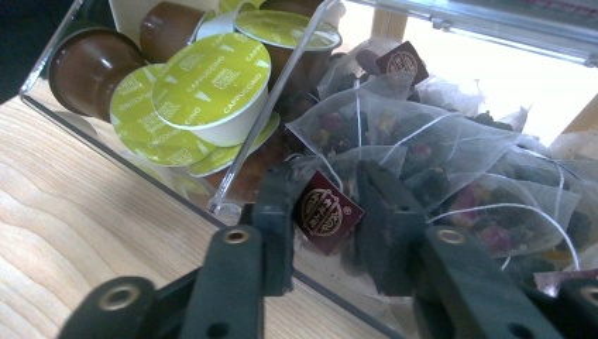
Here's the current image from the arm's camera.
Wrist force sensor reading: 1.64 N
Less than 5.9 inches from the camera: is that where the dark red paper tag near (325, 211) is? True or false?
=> True
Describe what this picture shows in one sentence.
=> A dark gripper reaches toward mesh tea bags with dark red tags in a clear plastic organizer, next to a compartment of brown and white capsules with green lids.
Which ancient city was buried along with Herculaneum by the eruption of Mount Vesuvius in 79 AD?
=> The Roman city of Pompeii was buried along with Herculaneum.
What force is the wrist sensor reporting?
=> The wrist sensor is reporting a force of 1.64 N.
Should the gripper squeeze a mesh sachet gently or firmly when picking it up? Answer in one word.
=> Gently
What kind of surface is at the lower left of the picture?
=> A light wood-grain surface
